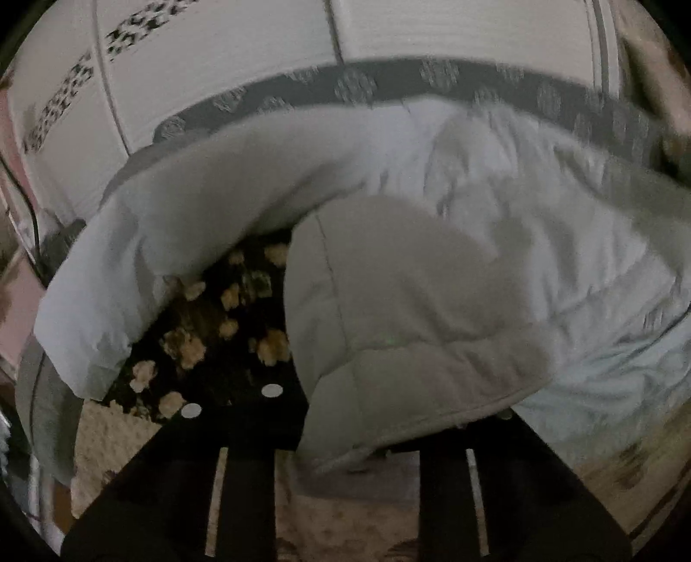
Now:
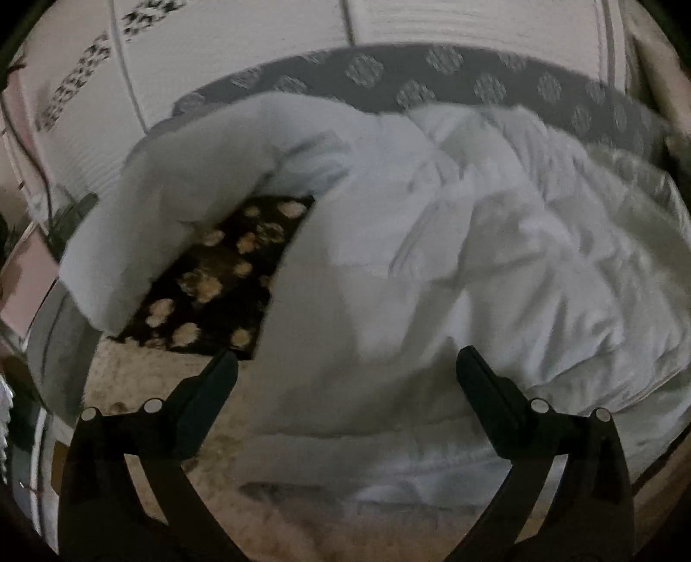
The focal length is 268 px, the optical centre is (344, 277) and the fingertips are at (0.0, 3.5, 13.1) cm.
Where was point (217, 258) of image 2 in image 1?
[200, 315]
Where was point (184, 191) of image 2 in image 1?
[162, 240]
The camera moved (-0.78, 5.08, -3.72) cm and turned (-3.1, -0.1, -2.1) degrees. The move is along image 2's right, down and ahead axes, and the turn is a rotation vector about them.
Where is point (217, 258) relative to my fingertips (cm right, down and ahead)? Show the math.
In image 1: (200, 315)
Lens distortion: too large to triangulate
Depth ≈ 26.0 cm
Right of the camera ≈ -13.5 cm
Down from the camera ≈ -2.0 cm
Offset = (right, down, depth) - fingertips = (-13.5, -2.0, 26.0) - (0.0, 3.5, 13.1) = (-13.5, -5.5, 12.9) cm
Would closing now pinch that exact spot? no
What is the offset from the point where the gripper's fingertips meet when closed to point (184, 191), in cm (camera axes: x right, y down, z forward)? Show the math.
In image 1: (162, 240)
Lens distortion: too large to triangulate
Depth ≈ 26.4 cm
Right of the camera ≈ -19.1 cm
Down from the camera ≈ -10.2 cm
Offset = (right, down, depth) - fingertips = (-19.1, -10.2, 26.4) - (0.0, 3.5, 13.1) = (-19.1, -13.7, 13.3) cm
Would closing now pinch that exact spot? no
